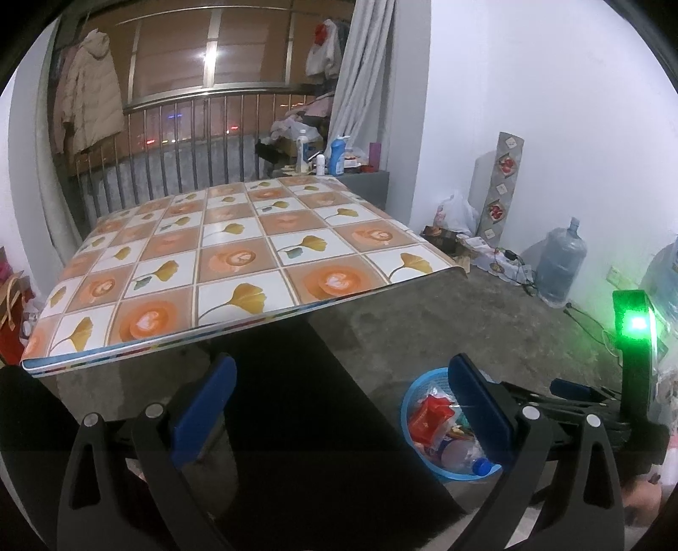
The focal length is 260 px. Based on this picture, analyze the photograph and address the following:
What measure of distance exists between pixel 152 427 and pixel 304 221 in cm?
38.9

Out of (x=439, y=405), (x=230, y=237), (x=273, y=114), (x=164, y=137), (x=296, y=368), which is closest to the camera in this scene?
(x=296, y=368)

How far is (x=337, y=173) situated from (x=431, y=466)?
1152mm

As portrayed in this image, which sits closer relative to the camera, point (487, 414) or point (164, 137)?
point (487, 414)

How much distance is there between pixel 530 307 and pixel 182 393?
1394 millimetres

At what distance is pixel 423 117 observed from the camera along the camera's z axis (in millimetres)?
1129

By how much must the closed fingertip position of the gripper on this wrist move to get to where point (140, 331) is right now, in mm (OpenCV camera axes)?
(-184, 8, 58)

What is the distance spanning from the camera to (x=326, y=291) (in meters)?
0.258

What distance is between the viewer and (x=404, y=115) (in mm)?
1236

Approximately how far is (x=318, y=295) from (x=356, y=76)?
1.555 meters

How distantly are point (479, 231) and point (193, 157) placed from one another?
2.380 metres

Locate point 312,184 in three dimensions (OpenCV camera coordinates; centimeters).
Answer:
(-7.0, -26.2, 63.6)

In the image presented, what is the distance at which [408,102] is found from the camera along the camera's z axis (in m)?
1.172

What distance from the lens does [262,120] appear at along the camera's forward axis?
198.0 centimetres

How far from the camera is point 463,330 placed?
2.944ft

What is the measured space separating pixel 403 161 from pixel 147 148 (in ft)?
6.962

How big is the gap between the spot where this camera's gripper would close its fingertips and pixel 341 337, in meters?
0.734

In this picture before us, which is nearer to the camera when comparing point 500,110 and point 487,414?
point 487,414

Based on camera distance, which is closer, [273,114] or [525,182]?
[525,182]

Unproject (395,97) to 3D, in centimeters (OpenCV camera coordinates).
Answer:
(33.5, -111.4, 122.9)

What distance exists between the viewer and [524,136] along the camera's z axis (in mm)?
1078

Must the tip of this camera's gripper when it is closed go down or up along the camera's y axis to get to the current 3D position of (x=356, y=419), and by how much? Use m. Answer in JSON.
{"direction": "down", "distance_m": 0.090}

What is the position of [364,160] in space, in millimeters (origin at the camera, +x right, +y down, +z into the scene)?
(143, -712, 1357)

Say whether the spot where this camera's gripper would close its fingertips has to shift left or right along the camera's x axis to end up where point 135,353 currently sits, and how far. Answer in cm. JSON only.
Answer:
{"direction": "left", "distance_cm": 18.4}

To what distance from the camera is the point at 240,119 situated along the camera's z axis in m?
1.892

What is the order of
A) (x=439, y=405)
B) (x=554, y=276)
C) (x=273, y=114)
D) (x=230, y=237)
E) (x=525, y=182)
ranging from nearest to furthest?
(x=230, y=237), (x=439, y=405), (x=554, y=276), (x=525, y=182), (x=273, y=114)

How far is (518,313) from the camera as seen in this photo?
99.1 cm
